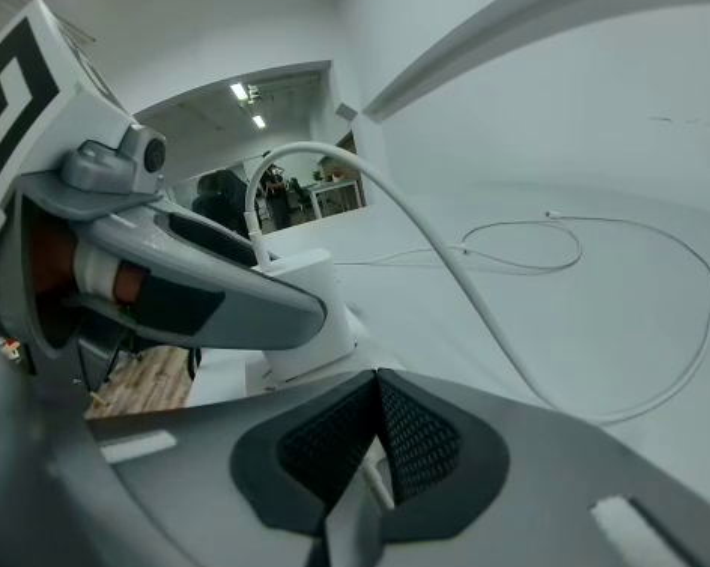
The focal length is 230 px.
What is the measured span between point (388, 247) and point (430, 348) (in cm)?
24.7

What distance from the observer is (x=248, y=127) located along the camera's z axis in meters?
4.411

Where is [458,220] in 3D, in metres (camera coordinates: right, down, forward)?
(0.219, -0.134, 0.437)

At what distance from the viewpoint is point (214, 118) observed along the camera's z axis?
149.72 inches

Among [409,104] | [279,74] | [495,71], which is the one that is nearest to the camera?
[495,71]

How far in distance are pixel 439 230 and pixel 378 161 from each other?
2.285m

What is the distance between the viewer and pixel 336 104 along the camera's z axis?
2.132 meters

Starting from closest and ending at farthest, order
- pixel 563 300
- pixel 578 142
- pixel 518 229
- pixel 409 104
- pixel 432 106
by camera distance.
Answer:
1. pixel 563 300
2. pixel 518 229
3. pixel 578 142
4. pixel 432 106
5. pixel 409 104

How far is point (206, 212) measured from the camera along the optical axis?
5.563 ft

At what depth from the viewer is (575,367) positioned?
10.5cm

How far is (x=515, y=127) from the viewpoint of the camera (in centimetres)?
71.3

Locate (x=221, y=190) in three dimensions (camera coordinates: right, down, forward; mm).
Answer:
(-1139, -755, 1692)

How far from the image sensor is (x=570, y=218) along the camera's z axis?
30.2cm

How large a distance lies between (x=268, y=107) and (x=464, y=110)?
533.4 cm

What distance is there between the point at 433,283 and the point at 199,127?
607.0 centimetres

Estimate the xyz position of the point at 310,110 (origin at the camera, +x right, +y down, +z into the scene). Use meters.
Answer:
(-1.165, -4.070, 4.491)

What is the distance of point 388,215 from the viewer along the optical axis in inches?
24.17

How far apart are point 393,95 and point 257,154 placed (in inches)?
173.87

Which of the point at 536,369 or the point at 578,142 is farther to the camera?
the point at 578,142

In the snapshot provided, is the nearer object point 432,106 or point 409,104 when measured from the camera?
point 432,106

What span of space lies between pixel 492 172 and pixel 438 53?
0.768 metres

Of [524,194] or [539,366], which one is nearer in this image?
[539,366]

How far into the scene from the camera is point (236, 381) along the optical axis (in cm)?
17.8
